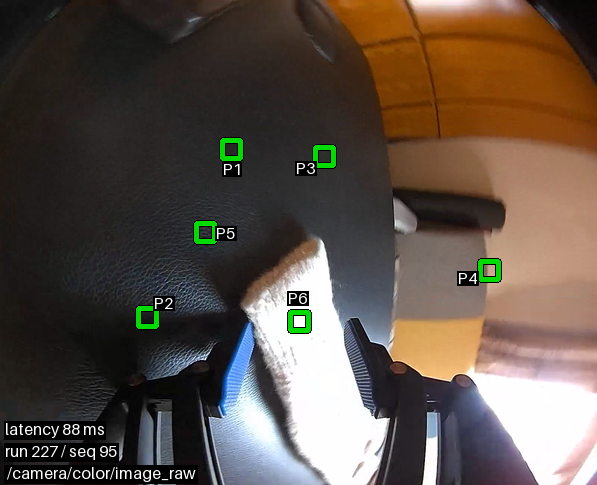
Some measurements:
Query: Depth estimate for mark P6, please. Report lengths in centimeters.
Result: Maybe 15.0 centimeters.
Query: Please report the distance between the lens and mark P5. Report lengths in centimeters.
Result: Mark P5 sits about 10.0 centimeters away.
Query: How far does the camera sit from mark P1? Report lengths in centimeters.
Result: Mark P1 sits about 10.9 centimeters away.
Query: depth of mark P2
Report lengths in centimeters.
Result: I'd say 7.7 centimeters.
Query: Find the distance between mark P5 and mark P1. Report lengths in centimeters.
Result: Around 4.8 centimeters.
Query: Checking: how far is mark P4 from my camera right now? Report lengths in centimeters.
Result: 87.0 centimeters from the camera.
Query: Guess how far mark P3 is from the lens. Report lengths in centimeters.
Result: The camera is 19.2 centimeters from mark P3.
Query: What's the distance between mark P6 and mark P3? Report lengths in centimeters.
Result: Around 14.3 centimeters, point to point.
